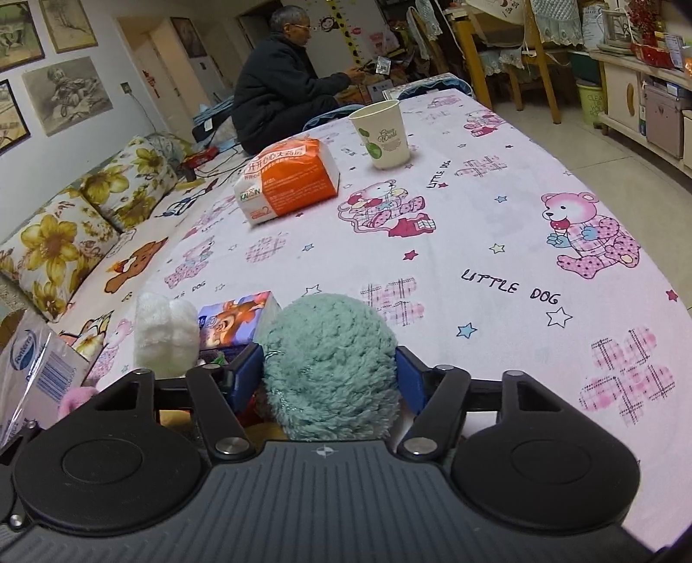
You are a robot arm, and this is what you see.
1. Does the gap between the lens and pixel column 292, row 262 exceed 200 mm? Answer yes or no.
Yes
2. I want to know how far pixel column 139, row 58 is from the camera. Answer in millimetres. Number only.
1733
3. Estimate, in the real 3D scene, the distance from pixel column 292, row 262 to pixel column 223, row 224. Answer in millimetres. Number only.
202
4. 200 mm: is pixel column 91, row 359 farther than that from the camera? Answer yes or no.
Yes
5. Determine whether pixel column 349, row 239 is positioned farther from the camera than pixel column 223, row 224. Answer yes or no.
No
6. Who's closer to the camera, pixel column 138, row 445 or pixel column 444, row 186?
pixel column 138, row 445
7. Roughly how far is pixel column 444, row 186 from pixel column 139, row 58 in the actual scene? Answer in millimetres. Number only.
2653
